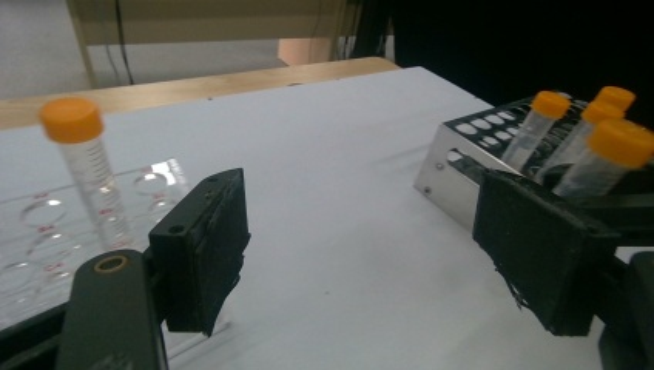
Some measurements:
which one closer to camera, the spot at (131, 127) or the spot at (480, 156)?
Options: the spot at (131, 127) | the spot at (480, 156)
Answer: the spot at (480, 156)
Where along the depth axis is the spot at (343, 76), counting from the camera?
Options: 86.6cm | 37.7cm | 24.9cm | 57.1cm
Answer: 57.1cm
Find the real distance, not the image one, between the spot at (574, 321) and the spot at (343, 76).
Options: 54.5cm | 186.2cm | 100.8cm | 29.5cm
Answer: 54.5cm
